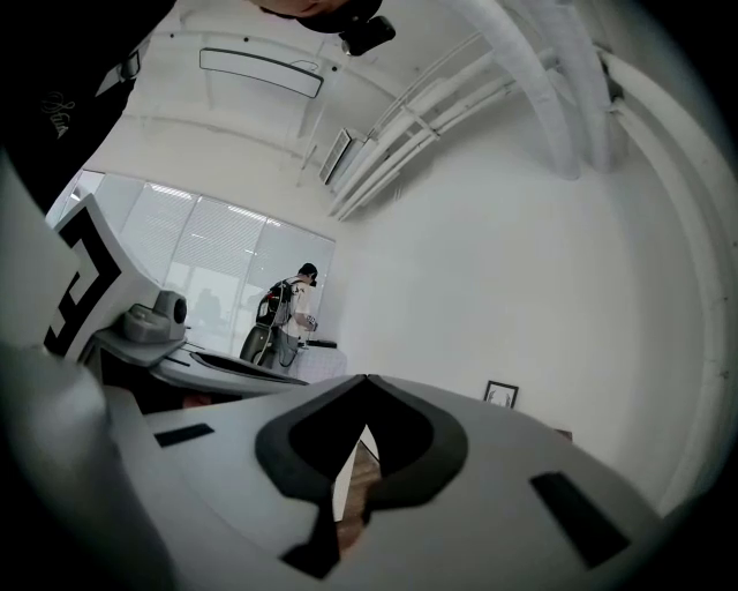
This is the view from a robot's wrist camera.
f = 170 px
real distance point (506, 226) to point (388, 210) - 1.54 m
point (220, 204) → point (299, 173) length - 1.23 m
greater camera distance (point (299, 173), point (421, 245)) - point (299, 173)
lens-to-point (506, 226) distance - 0.80 m
